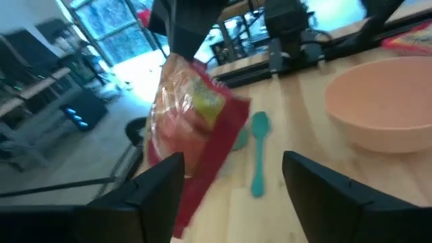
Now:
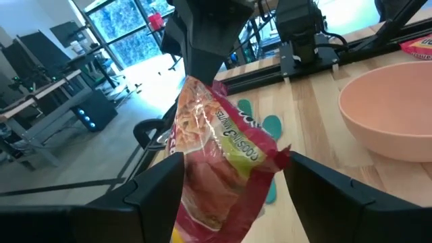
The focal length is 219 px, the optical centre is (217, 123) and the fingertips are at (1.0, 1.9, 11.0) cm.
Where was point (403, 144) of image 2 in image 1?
[382, 138]
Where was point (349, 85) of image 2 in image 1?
[334, 81]
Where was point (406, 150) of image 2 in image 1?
[385, 144]
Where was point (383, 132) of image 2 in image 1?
[364, 127]
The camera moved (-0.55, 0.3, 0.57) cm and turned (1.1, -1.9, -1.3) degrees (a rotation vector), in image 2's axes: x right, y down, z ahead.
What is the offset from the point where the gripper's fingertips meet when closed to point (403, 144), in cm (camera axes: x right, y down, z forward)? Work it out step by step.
Same point in image 1: (382, 138)
Lens distortion: small
With the camera's turn undone = (382, 138) rotated by (-1.1, 1.9, 1.3) degrees = (394, 147)
Disparity in x = 394 - 403 = -9 px, too small to triangulate
Depth by eye ~ 21.7 cm
Right of the camera ~ 18.7 cm
Down from the camera ~ 2.0 cm
Offset = (right, down, depth) - fingertips = (18.7, 2.0, 21.7) - (1.0, 1.9, 11.0) = (17.7, 0.1, 10.7) cm
Between the fingers? no
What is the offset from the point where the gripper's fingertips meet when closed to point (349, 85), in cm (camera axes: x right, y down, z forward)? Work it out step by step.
Same point in image 1: (334, 81)
Lens distortion: small
With the camera's turn undone = (334, 81) rotated by (-1.1, 1.9, 1.3) degrees = (344, 87)
Disparity in x = 344 - 349 = -5 px, too small to triangulate
Depth by eye ~ 30.0 cm
Right of the camera ~ 18.3 cm
Down from the camera ~ -5.3 cm
Offset = (right, down, depth) - fingertips = (18.3, -5.3, 30.0) - (1.0, 1.9, 11.0) = (17.3, -7.2, 19.0) cm
Between the fingers? no
